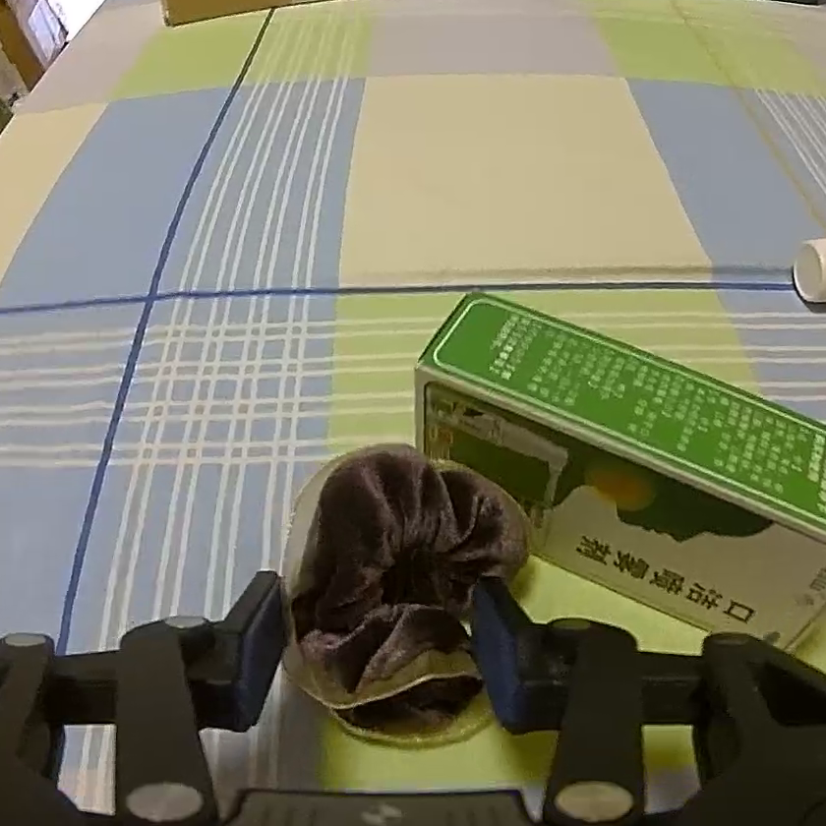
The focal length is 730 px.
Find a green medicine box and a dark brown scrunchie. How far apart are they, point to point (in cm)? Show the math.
Green medicine box: at (672, 487), depth ≈ 14.7 cm
Dark brown scrunchie: at (403, 536), depth ≈ 14.9 cm
Gap across the image ≈ 5.8 cm
Depth gap = 14.9 − 14.7 = 0.2 cm
Straight-line distance = √(gap across the image² + depth gap²) = √(5.8² + 0.2²) = 5.8 cm
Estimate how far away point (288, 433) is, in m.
0.225
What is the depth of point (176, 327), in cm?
25.7
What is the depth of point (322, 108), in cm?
35.0
